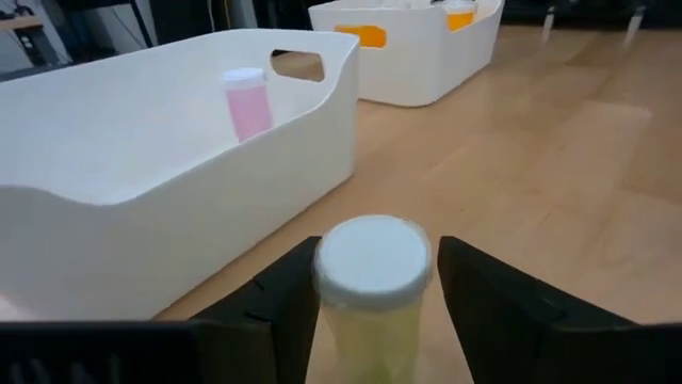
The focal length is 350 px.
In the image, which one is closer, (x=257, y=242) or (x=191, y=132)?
(x=257, y=242)

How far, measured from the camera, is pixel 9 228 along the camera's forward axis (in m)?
0.099

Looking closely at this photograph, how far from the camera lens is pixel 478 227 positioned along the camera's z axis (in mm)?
171

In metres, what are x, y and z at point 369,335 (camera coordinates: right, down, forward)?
(0.006, 0.034, 0.083)

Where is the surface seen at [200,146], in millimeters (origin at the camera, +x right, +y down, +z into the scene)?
(-110, -38, 265)

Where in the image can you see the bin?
[160, 182]

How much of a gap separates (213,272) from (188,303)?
0.71 inches

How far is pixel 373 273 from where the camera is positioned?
0.077 meters

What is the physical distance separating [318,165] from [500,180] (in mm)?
108

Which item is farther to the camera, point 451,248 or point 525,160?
point 525,160

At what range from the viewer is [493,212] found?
179 mm

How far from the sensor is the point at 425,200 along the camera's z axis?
19.4 centimetres

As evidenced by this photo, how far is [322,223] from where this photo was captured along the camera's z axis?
0.185m

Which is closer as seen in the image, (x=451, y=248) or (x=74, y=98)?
(x=451, y=248)

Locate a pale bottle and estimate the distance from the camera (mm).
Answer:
(372, 280), 76 mm

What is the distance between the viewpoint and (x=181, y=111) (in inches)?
9.85

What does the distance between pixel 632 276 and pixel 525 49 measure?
39.4 cm

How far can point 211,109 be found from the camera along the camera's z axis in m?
0.262

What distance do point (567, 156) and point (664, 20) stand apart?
422 mm
